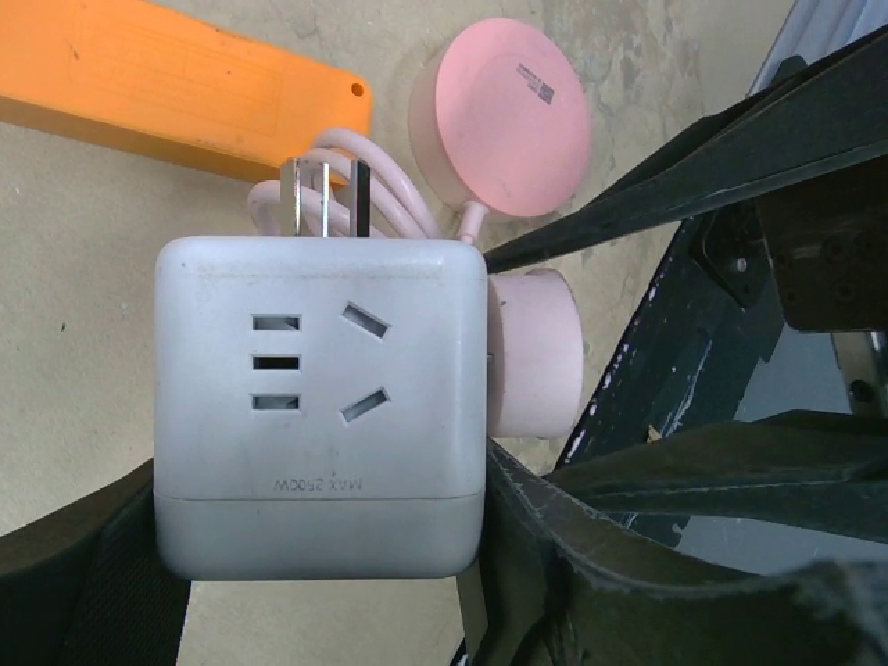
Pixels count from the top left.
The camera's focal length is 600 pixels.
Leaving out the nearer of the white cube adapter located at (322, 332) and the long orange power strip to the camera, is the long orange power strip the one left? yes
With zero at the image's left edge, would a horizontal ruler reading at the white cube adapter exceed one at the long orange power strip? yes
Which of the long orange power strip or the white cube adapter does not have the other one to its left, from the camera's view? the long orange power strip
